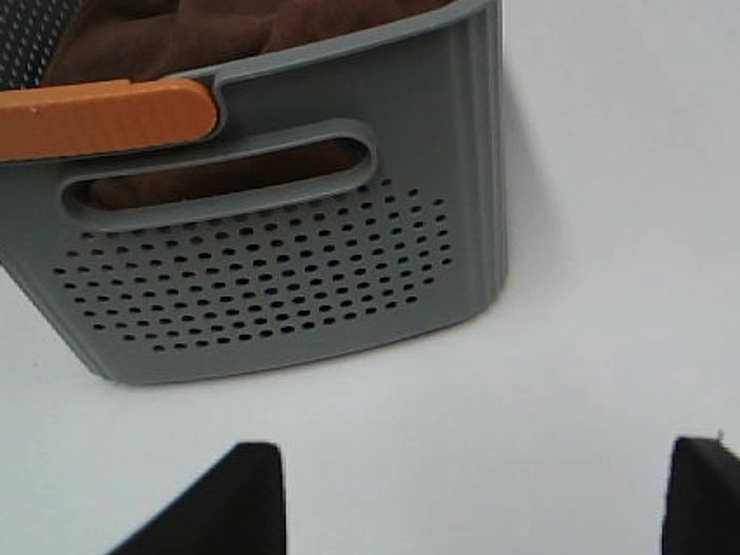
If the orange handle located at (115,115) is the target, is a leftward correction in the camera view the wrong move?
no
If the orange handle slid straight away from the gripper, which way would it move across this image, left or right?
left
